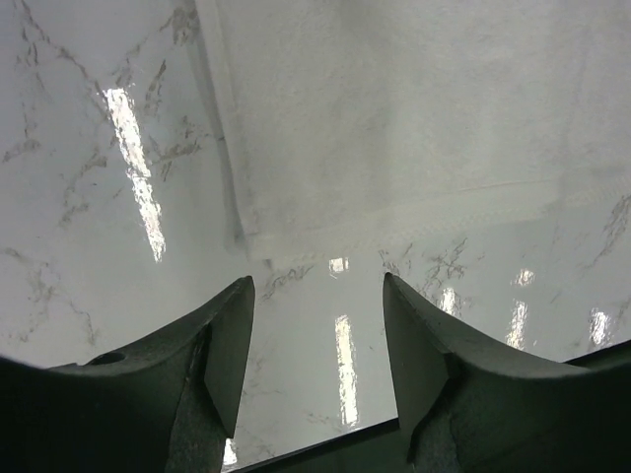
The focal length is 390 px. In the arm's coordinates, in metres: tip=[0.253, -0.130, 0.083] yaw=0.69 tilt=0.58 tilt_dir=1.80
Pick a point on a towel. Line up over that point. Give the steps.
Towel: at (390, 122)
Where the gripper would land: (280, 225)
Gap right in the image ≈ 0.064 m
Gap up in the image ≈ 0.054 m
Image right, in the arm's axes = (cos(yaw), sin(yaw)) = (cos(0.69), sin(0.69)) = (0.771, 0.637)
Image up, in the arm's axes = (-sin(yaw), cos(yaw)) = (-0.637, 0.771)
Move = gap right * image right + gap up * image up = 0.064 * (0.771, 0.637) + 0.054 * (-0.637, 0.771) = (0.015, 0.082) m
Target = tip + move = (0.253, -0.130) + (0.015, 0.082) = (0.268, -0.048) m
Length of the move = sqrt(0.015^2 + 0.082^2) = 0.083 m
Already lined up (within 0.02 m)? 0.083 >= 0.02, so no
